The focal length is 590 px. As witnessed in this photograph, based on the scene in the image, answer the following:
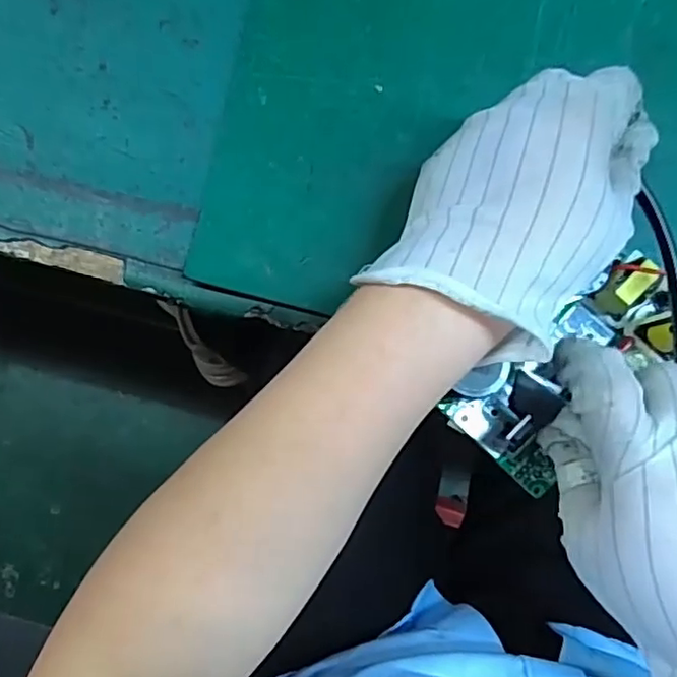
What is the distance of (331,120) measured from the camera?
32.8cm

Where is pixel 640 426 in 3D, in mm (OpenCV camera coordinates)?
(110, 35, 239)

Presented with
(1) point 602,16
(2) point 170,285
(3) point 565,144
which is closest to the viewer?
(3) point 565,144

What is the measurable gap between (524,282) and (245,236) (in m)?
0.148

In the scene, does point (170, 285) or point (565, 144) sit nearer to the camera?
point (565, 144)

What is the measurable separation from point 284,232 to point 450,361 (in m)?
0.127

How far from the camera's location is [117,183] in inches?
12.48

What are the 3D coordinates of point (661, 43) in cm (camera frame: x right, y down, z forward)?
(15.9, -14.8, 34.6)

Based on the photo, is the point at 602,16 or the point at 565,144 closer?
the point at 565,144

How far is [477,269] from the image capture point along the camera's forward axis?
0.739ft

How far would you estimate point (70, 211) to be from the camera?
0.312m

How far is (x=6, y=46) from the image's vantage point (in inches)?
12.59

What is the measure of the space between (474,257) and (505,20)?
0.180 m

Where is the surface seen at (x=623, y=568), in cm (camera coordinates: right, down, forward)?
(10.6, 9.0, 23.8)

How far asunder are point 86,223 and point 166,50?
10.2cm

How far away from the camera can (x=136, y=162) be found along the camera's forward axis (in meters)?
0.319

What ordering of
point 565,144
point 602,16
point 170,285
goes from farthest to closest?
point 602,16 > point 170,285 > point 565,144

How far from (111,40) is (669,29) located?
290 millimetres

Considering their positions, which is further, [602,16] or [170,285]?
[602,16]

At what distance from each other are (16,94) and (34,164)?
0.040m

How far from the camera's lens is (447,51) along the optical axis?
13.28 inches

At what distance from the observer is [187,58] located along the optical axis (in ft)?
1.068

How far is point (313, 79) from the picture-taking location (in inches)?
12.97
